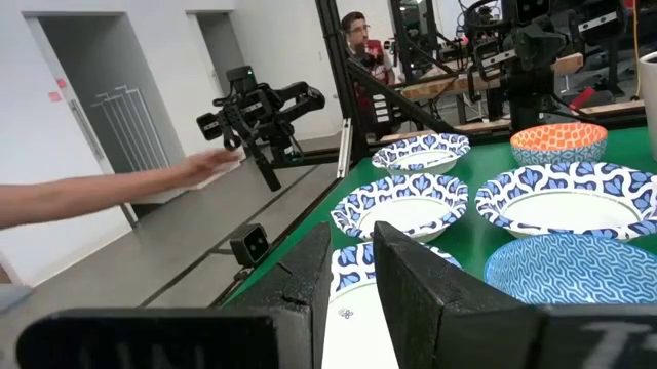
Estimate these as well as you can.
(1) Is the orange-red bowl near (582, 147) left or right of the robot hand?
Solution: Right.
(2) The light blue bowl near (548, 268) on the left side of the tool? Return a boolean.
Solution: False
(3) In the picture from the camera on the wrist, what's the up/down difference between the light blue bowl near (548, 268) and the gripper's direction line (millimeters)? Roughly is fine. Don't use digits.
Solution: Down: ninety-eight millimetres.
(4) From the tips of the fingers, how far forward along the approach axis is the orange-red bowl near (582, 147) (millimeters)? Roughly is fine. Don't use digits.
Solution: Two hundred ninety-four millimetres.
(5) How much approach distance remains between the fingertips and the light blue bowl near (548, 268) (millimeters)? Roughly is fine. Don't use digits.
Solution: One hundred twenty-six millimetres.
